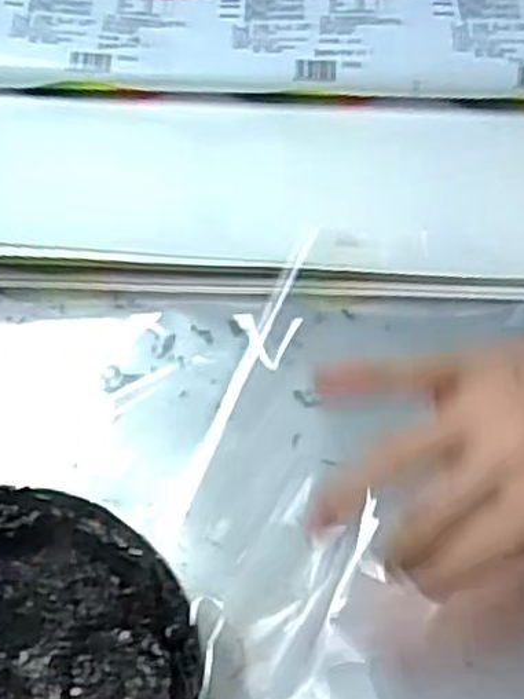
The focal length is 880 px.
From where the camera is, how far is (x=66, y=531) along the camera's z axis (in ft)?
1.36

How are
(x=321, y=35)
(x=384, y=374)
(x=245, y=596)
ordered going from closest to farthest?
(x=384, y=374) < (x=245, y=596) < (x=321, y=35)

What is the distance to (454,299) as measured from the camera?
21.18 inches

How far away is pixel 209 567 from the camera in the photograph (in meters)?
0.45

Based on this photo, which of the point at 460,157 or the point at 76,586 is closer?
the point at 76,586

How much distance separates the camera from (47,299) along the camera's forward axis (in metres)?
0.53

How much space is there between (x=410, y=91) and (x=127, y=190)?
0.707 ft

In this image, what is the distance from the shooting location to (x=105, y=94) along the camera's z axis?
2.076ft

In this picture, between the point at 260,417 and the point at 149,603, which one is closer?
the point at 149,603

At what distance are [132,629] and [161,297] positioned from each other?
0.668 feet

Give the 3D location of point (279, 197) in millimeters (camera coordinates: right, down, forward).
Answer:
(13, -112, 654)

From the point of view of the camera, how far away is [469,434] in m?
0.33

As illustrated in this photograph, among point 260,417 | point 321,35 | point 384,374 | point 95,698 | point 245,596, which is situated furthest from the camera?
point 321,35

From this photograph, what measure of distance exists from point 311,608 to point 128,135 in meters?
0.37

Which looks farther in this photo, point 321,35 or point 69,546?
point 321,35

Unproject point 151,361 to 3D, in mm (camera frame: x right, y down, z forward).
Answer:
(-63, 7, 509)

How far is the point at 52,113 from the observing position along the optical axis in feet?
2.07

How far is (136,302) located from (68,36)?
22.7 cm

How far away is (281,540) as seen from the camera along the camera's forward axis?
1.478ft

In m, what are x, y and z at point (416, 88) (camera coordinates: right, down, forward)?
(0.109, -0.184, 0.625)

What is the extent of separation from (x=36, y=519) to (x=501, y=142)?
1.387 ft

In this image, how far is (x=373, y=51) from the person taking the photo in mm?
623

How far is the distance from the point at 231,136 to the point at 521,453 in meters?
0.39
